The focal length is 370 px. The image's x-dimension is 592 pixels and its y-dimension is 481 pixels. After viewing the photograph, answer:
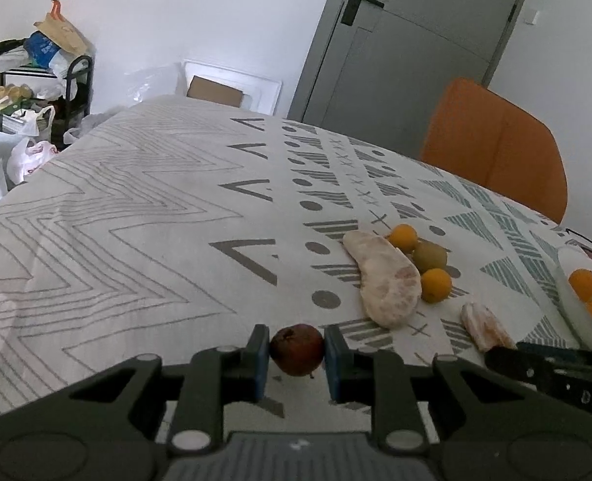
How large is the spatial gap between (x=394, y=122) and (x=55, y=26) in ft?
5.580

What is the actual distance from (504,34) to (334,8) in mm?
859

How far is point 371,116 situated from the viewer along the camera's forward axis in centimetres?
165.0

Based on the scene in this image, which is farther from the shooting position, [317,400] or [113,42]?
[113,42]

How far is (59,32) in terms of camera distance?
3.893 ft

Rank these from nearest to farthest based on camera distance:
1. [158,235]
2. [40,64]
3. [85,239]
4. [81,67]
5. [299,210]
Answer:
[85,239] < [158,235] < [299,210] < [40,64] < [81,67]

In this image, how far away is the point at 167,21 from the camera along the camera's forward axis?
4.417 ft

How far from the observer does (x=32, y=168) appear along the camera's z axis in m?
1.126

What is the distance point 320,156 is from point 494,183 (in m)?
0.611

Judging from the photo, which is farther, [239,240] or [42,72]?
[42,72]

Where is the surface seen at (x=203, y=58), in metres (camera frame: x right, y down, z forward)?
(-0.421, -0.824, 1.467)

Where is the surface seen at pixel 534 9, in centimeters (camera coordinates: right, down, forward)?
(111.9, -110.2, 117.4)

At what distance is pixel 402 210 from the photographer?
1.087ft

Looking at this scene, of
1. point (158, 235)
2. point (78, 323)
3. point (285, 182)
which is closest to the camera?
point (78, 323)

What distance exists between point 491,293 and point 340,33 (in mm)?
1485

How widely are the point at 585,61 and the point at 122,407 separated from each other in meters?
1.567

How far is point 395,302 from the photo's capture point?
0.214 meters

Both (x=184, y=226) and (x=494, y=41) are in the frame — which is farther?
(x=494, y=41)

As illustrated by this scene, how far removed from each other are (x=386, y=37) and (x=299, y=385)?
1.648 meters

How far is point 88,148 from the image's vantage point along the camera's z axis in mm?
276

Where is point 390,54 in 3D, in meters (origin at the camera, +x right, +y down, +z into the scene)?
(0.430, -0.851, 1.468)

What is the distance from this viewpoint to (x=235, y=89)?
4.992ft

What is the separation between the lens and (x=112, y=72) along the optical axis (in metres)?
1.450
